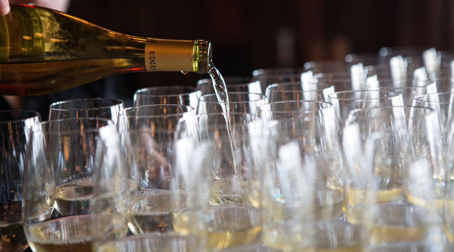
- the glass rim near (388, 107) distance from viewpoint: 21.9 inches.
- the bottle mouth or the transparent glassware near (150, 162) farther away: The bottle mouth.
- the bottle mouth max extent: 1.2 inches.
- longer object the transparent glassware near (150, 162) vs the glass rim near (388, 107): The transparent glassware.
